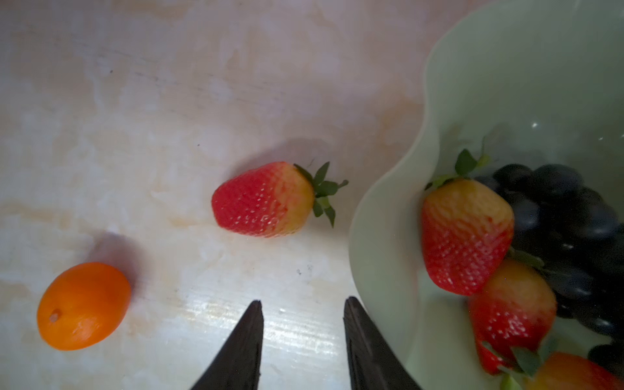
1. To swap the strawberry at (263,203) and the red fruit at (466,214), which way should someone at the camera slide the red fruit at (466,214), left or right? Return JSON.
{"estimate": "left"}
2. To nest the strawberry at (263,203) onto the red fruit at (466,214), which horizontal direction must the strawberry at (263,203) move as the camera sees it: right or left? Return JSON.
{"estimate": "right"}
